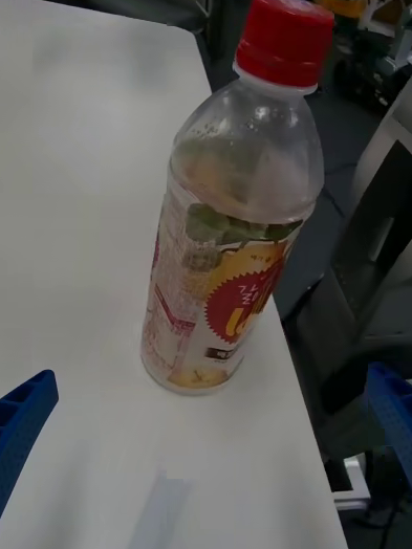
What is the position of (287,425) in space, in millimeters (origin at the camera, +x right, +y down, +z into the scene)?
(51, 95, 259)

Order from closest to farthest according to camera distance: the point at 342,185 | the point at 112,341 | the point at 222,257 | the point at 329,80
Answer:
the point at 222,257 < the point at 112,341 < the point at 342,185 < the point at 329,80

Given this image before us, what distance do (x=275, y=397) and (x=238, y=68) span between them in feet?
0.66

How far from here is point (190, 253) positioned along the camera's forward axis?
7.12 inches

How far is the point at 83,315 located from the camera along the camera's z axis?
0.29 m

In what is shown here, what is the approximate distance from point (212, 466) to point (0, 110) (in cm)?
42.7

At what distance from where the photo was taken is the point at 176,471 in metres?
0.23

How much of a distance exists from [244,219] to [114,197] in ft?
0.83

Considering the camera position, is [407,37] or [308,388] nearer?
[308,388]

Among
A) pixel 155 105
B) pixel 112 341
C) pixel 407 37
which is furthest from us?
pixel 407 37

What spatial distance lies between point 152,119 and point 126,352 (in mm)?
340

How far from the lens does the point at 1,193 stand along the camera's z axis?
35.8 centimetres

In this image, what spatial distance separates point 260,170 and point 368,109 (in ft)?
10.99

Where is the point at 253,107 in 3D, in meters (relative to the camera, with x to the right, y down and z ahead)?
(0.017, -0.061, 0.149)

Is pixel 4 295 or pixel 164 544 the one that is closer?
pixel 164 544

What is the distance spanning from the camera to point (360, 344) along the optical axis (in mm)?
410

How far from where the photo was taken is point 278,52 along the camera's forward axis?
134 millimetres

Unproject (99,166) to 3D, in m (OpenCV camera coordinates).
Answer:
(-0.108, -0.110, 0.416)

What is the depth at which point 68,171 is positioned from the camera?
0.40 metres

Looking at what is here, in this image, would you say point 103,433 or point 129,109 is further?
point 129,109

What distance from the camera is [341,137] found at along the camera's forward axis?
2599 millimetres

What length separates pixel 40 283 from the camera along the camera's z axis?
30.0 cm

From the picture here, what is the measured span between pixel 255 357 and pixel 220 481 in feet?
0.29
